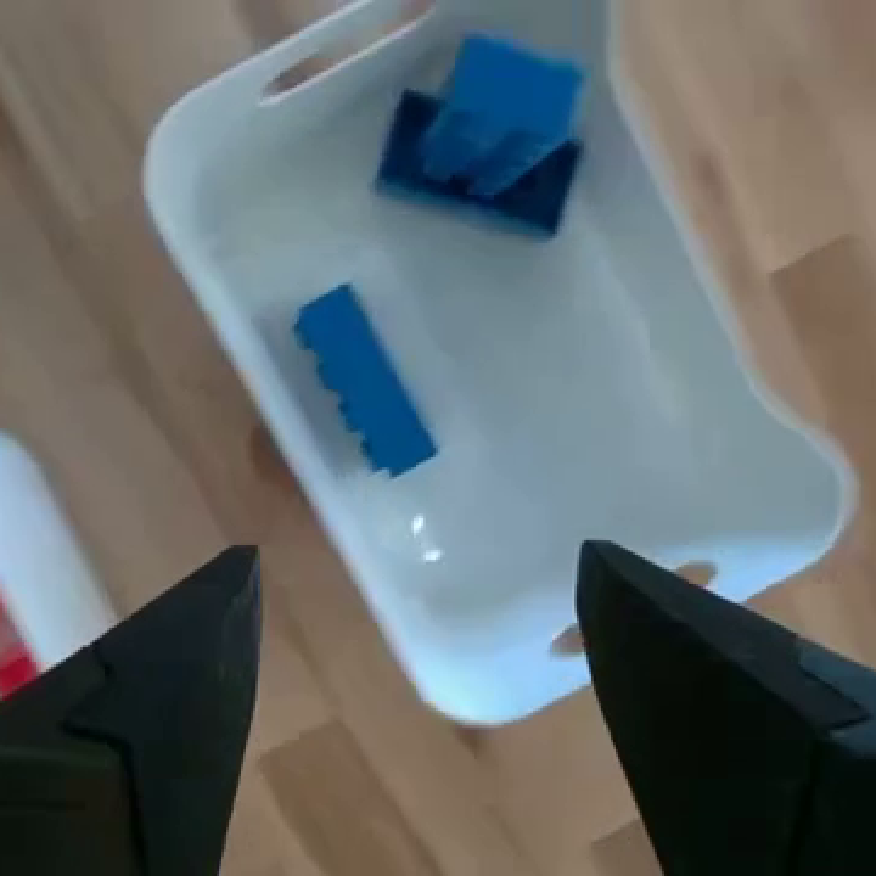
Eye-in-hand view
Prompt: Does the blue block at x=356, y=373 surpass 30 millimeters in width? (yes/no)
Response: No.

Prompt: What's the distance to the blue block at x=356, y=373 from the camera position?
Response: 259 millimeters.

